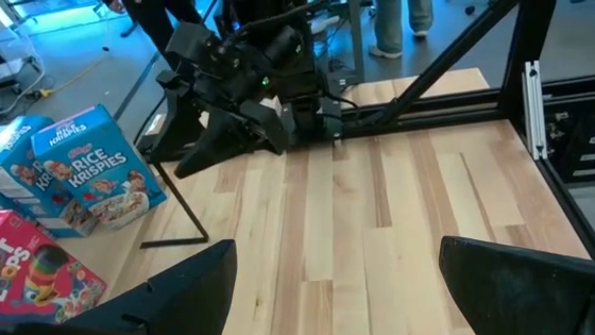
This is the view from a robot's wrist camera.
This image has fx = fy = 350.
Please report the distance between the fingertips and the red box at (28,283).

28.7 centimeters in a straight line.

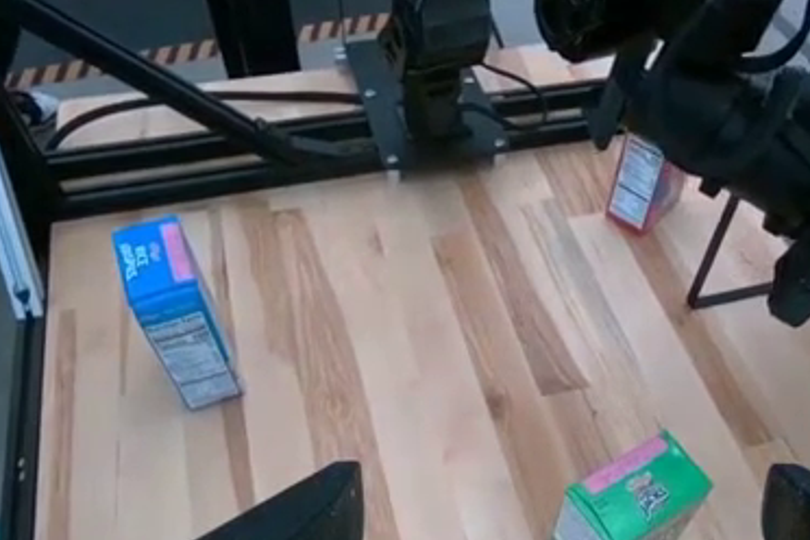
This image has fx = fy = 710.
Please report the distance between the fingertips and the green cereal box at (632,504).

27.7 centimeters in a straight line.

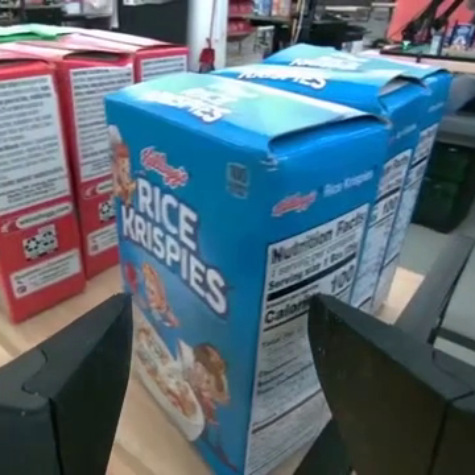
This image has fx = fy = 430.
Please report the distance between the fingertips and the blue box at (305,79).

8.2 centimeters in a straight line.

